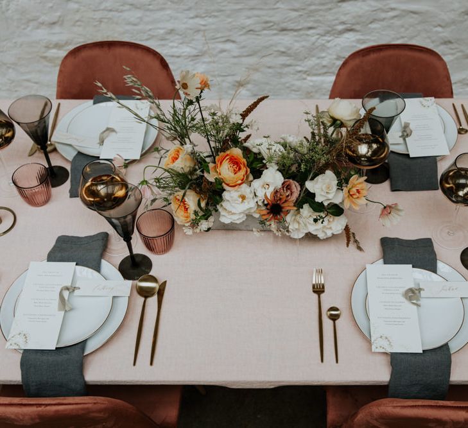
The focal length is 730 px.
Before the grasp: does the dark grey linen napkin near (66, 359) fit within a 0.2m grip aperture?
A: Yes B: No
A
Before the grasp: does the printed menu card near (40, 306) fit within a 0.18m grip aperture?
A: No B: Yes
B
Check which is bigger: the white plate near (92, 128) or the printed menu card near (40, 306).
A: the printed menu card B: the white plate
B
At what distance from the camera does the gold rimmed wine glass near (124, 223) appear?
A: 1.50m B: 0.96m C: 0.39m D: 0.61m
A
